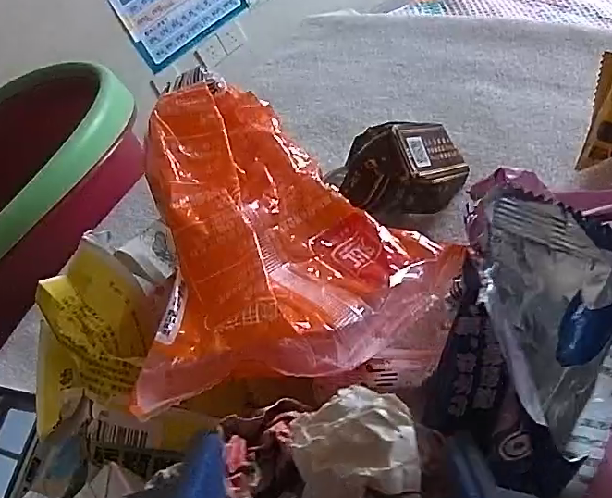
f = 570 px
- Depth of the point at (539, 362) from the viewer?
- It's about 12.2 centimetres away.
- Depth of the point at (274, 308) from the viewer?
- It's about 15.2 centimetres away.
- Depth of the point at (473, 477) from the viewer?
- It's about 9.8 centimetres away.
- Depth of the point at (56, 165) from the viewer?
- It's about 30.8 centimetres away.
- Depth of the point at (511, 317) from the viewer?
- It's about 13.1 centimetres away.
- Depth of the point at (231, 364) from the viewer?
- It's about 14.9 centimetres away.
- Tell me the distance from the camera to the point at (535, 441).
- The depth is 11.2 centimetres.
